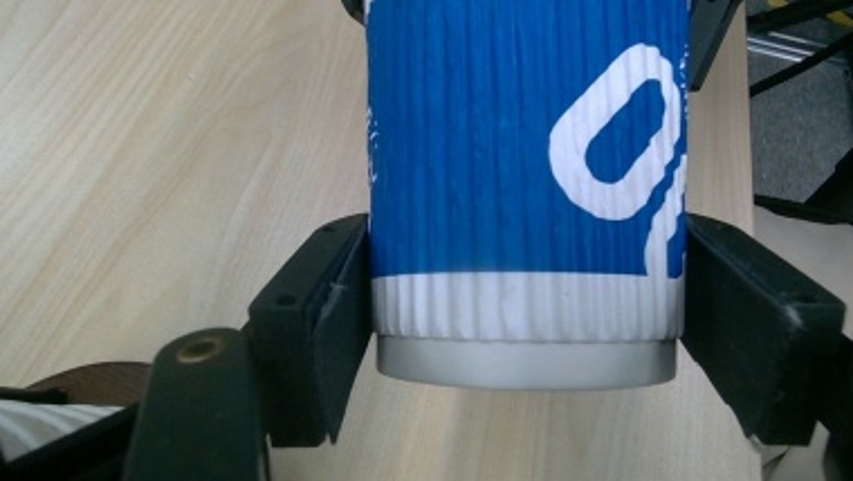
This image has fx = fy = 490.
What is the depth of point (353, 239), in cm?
8.8
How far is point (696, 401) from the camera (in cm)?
19.5
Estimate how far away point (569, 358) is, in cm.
7.3
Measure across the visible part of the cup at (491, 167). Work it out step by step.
True size ≈ 5.4 cm
Edges: (369, 167), (685, 167)
Size in pixels = 685 - 369 = 316 px
